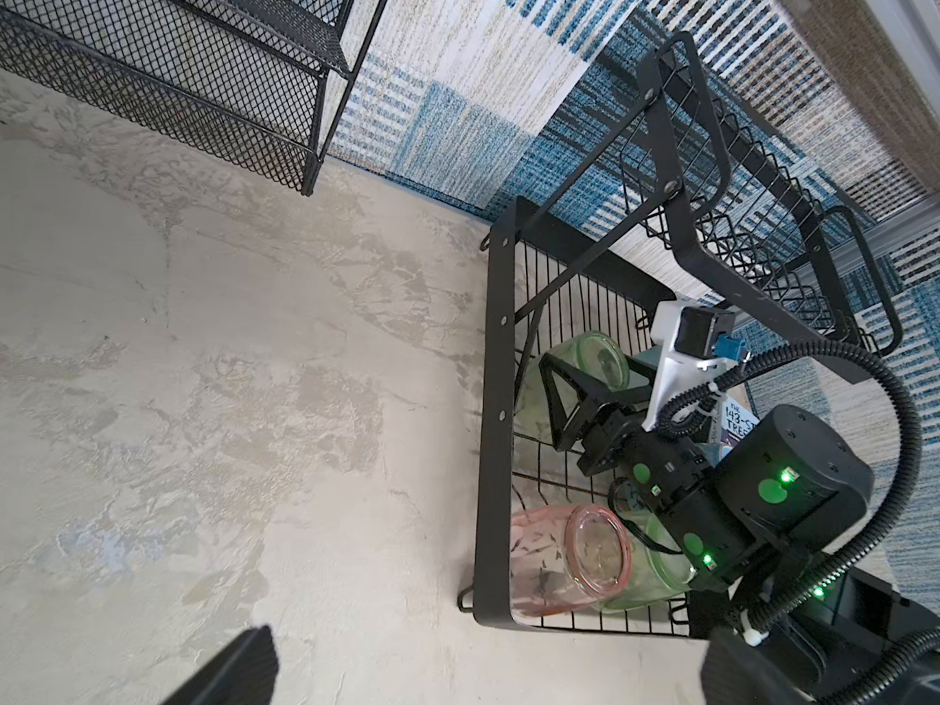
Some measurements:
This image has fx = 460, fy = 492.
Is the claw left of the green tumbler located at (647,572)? yes
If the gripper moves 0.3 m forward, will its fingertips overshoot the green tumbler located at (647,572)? yes
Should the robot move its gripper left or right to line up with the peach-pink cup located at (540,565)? right
